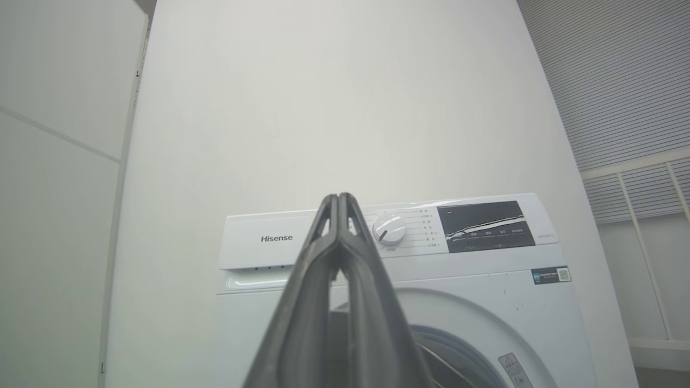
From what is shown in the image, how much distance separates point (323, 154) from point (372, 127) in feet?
0.77

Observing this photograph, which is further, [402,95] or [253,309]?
[402,95]

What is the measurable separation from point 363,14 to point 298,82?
477 mm

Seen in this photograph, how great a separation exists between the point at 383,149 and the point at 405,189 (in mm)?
188

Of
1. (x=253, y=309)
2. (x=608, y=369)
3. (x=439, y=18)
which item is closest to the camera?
(x=253, y=309)

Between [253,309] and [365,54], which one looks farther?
[365,54]

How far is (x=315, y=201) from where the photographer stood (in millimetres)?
1016

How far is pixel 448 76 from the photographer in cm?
116.1

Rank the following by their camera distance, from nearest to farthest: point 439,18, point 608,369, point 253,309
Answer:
point 253,309
point 608,369
point 439,18

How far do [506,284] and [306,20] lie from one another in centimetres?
129.2

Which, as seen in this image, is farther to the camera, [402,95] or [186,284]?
[402,95]

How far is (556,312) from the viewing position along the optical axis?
42.6 cm

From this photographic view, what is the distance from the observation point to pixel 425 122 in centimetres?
111.1

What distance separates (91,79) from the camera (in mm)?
858

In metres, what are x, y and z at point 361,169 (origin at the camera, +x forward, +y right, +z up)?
(1.057, 0.072, 0.068)

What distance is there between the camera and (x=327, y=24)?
1.21 metres

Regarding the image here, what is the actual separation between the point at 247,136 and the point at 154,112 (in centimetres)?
41.1

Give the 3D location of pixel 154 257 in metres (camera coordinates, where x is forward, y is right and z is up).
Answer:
(0.978, -0.706, -0.266)

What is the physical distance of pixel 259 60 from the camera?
1.16 metres

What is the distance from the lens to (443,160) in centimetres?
107.4

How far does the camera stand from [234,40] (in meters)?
1.18

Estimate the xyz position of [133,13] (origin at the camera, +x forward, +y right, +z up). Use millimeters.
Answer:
(1051, -869, 717)

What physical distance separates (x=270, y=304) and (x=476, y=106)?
1.09 m
